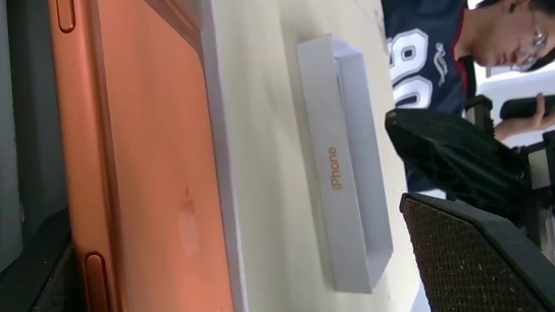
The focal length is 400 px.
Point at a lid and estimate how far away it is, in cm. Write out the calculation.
Position in the image: (351, 180)
Edge pixels: (326, 36), (367, 293)
Size in pixels = sqrt((367 - 326)^2 + (293 - 36)^2) = 260 px
Actual size: about 18.7 cm
Distance = focal length * actual size / size in pixels = 400 * 18.7 / 260 = 28.8 cm
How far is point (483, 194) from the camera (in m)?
0.172
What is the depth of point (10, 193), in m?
0.084
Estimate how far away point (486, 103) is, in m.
0.234
